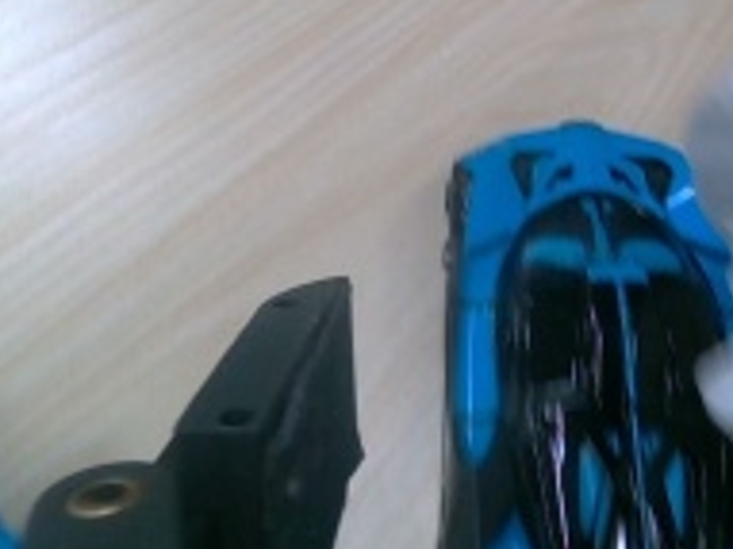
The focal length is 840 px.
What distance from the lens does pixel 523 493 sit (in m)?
0.139

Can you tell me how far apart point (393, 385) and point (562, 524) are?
0.059 m

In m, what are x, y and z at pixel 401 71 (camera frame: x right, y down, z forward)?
(0.011, -0.060, 0.246)

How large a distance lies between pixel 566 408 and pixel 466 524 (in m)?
0.026

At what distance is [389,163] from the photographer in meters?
0.224

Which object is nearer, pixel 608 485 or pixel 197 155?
pixel 608 485

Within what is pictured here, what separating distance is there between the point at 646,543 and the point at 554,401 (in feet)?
0.093

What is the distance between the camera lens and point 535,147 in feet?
0.655

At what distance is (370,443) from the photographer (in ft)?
0.581

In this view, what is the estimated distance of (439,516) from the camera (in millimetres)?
163

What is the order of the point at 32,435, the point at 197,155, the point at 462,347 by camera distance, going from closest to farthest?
1. the point at 462,347
2. the point at 32,435
3. the point at 197,155

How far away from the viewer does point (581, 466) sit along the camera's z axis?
0.138 meters

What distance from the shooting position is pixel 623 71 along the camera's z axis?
0.791 feet

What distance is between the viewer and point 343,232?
0.211m

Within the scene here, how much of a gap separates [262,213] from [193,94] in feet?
0.164

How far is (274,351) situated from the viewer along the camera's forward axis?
81 millimetres

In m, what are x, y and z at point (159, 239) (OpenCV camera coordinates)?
(-0.050, -0.008, 0.213)

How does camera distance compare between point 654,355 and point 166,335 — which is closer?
point 654,355

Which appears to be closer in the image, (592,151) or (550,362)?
(550,362)

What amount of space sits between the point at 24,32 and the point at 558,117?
160 millimetres

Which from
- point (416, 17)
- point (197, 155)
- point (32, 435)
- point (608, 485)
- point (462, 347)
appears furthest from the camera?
point (416, 17)

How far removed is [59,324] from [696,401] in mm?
141

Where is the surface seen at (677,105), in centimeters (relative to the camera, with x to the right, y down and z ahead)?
(9.0, -4.9, 23.1)
